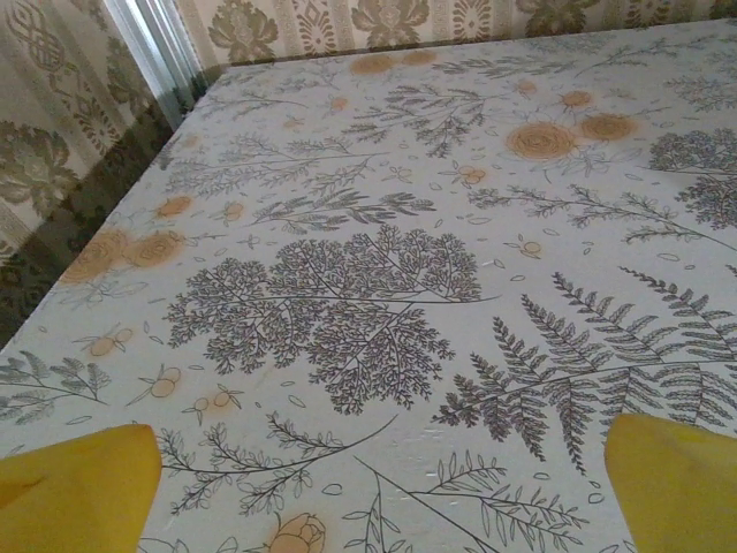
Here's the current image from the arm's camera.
What about the sheet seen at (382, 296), within 97 millimeters of the jaw tips?
Nope
